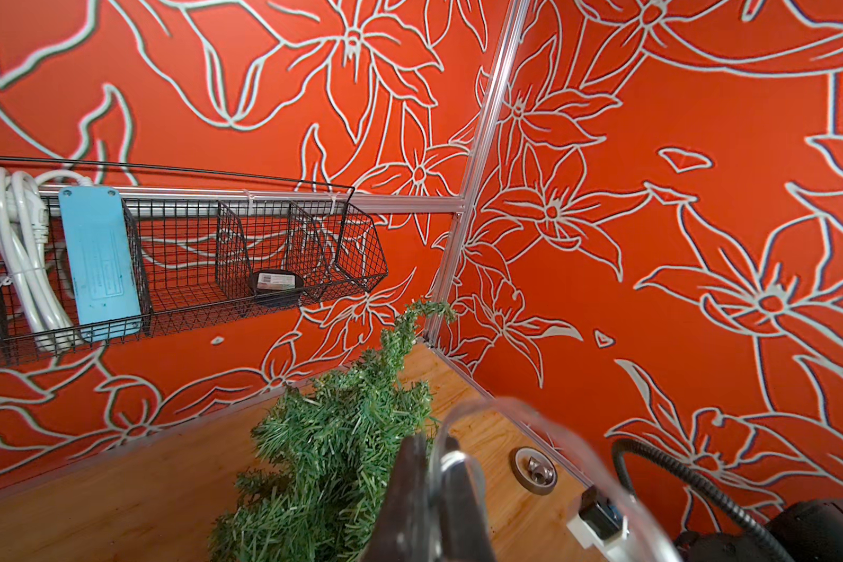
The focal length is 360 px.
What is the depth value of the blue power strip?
0.39m
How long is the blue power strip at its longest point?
0.16m
